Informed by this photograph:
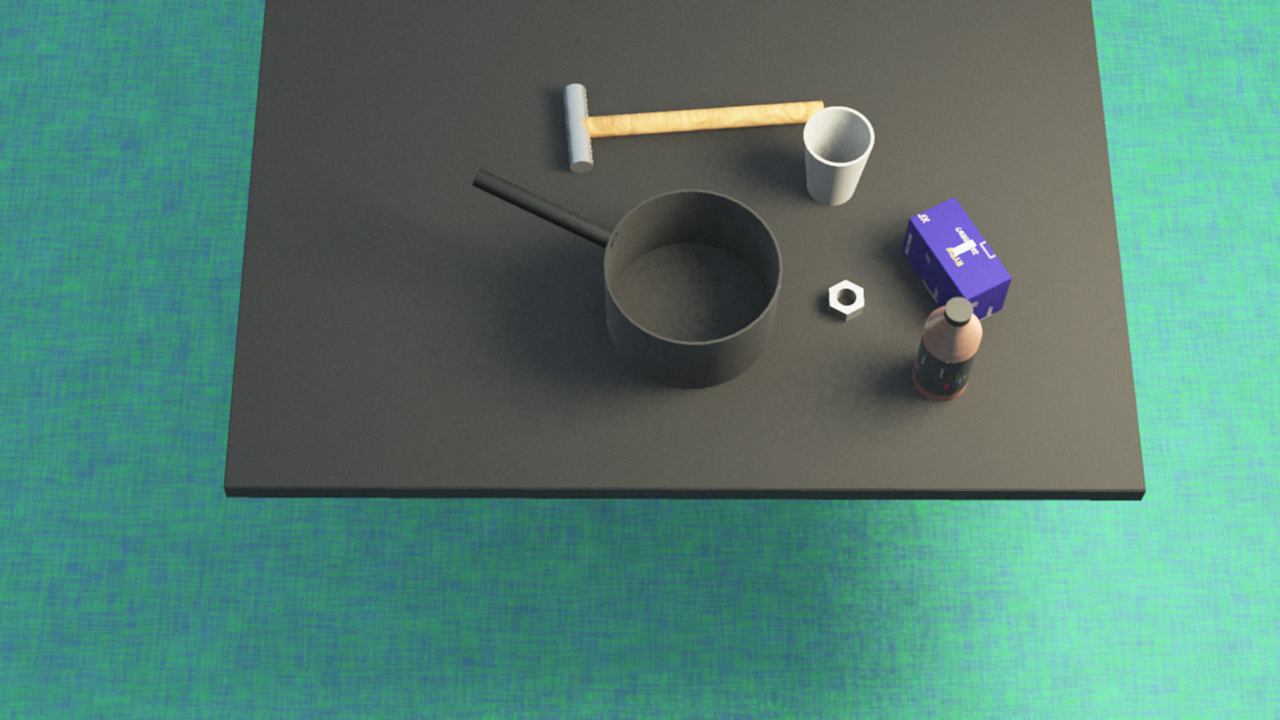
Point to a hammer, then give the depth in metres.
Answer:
(666, 122), 2.824 metres

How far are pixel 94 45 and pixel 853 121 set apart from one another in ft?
4.631

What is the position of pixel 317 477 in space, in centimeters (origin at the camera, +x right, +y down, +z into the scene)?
(-36.0, 13.1, 262.8)

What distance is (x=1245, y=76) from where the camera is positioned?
3626 millimetres

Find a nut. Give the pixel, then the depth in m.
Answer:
(847, 292), 2.736 m

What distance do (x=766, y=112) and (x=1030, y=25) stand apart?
0.367m

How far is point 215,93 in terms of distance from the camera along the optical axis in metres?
3.582

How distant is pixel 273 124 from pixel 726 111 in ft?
1.796

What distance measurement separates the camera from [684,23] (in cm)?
291.9

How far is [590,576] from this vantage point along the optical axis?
322.8 cm

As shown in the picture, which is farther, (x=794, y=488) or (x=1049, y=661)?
(x=1049, y=661)

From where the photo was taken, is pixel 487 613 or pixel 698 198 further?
pixel 487 613

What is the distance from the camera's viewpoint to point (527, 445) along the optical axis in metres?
2.650

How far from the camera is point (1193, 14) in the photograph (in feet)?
12.068

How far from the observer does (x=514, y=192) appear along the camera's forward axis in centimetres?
264.3

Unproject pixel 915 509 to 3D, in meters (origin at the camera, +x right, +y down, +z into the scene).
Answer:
(0.385, 0.209, 3.282)

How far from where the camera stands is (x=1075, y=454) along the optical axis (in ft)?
8.711

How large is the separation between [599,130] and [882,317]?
410 millimetres

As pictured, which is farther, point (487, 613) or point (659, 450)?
point (487, 613)
